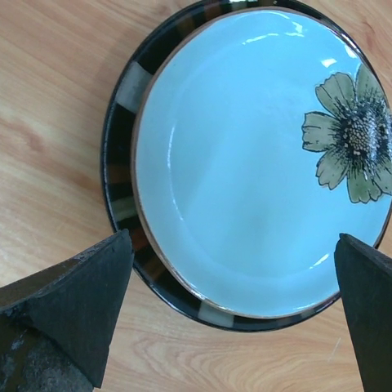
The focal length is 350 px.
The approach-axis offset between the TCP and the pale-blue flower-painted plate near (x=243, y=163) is 3.5 inches.
